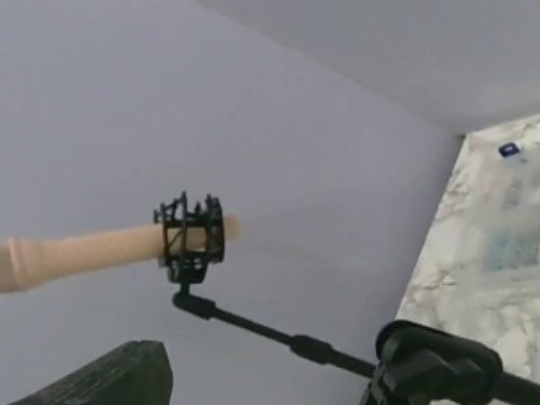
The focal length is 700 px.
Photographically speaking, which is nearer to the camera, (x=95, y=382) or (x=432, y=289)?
(x=95, y=382)

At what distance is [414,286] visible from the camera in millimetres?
861

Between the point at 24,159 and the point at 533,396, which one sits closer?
the point at 533,396

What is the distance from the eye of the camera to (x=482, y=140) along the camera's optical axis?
0.86 metres

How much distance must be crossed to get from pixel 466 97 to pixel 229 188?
0.31 meters

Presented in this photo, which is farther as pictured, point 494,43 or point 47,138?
point 47,138

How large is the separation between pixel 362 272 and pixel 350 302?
0.142 ft

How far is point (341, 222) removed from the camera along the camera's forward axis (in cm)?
91.4

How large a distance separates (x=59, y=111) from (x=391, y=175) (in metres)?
0.41

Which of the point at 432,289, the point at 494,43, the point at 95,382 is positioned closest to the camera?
the point at 95,382

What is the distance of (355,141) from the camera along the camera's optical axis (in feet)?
3.03

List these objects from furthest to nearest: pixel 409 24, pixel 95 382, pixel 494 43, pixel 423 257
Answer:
pixel 423 257 → pixel 409 24 → pixel 494 43 → pixel 95 382

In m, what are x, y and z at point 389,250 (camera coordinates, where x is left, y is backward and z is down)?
(-0.160, -0.926, 0.064)

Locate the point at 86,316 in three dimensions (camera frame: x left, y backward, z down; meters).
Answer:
(0.208, -0.848, 0.133)

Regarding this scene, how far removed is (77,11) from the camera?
2.814 feet

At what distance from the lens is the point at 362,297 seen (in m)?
0.92

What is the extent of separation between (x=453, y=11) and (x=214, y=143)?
36.0 centimetres

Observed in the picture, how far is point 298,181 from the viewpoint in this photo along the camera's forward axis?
905 mm

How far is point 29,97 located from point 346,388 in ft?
1.69

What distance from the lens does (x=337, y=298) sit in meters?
0.91

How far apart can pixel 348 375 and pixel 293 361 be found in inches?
3.07

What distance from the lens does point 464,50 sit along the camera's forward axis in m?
0.69

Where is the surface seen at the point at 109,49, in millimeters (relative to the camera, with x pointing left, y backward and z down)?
(179, -863, -174)
